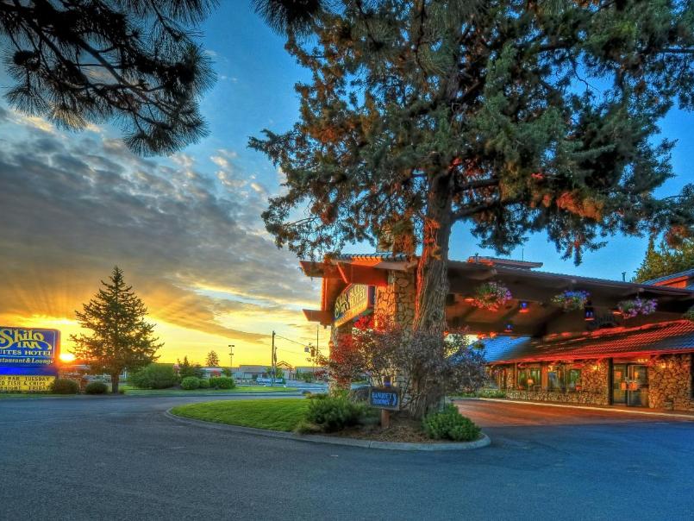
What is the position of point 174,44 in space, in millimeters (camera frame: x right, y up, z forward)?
(-1609, 2021, 4587)

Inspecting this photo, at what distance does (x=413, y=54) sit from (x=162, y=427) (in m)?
11.2

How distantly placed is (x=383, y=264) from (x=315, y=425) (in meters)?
4.91

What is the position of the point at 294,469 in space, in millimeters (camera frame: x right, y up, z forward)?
(-779, -3127, 7255)

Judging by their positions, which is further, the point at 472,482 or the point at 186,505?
the point at 472,482

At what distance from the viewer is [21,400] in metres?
23.4

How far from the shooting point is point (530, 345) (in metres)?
30.2

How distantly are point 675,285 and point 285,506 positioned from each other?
25896 millimetres

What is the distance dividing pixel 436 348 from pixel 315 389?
3972cm

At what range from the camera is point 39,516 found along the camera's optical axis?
15.9 feet

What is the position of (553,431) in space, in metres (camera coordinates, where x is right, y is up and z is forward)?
(5.51, -4.56, 12.64)

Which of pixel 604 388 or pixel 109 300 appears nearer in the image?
pixel 604 388

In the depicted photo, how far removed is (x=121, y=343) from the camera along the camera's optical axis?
32.4 meters

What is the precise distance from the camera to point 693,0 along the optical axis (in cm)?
1029

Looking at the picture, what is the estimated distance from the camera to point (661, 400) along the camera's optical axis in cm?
2046

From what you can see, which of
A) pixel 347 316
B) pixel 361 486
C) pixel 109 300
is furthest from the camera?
pixel 109 300

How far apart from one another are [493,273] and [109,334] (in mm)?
27215

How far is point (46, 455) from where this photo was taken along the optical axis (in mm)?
8162

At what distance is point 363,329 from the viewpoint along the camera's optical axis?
11.2m

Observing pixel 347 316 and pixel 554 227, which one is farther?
pixel 347 316

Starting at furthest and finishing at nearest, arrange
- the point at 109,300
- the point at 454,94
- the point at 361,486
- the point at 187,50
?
the point at 109,300, the point at 454,94, the point at 361,486, the point at 187,50

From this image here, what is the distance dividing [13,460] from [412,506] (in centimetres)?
635

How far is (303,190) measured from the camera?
11573mm
